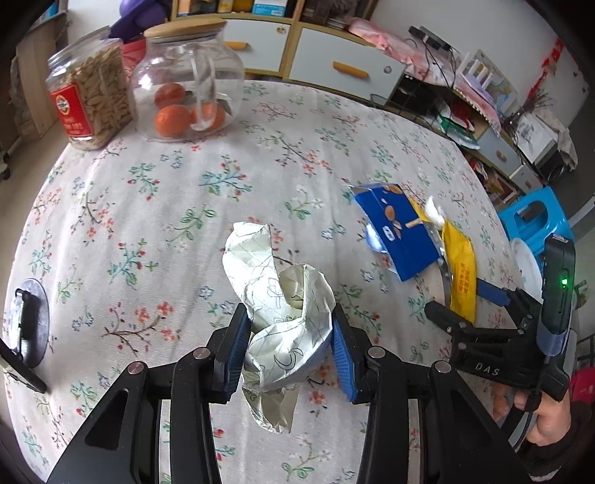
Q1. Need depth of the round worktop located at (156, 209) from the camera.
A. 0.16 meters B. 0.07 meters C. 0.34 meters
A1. A

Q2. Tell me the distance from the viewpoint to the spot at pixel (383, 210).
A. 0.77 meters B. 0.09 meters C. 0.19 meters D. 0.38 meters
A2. C

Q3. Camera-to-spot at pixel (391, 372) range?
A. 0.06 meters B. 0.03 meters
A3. A

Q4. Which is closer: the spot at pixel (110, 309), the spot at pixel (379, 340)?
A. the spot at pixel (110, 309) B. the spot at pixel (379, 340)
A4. A

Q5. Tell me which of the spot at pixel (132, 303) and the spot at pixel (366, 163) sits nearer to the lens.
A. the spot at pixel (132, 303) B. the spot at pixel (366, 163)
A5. A

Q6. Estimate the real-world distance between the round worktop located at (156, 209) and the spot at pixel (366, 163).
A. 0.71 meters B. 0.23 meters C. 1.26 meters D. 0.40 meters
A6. B

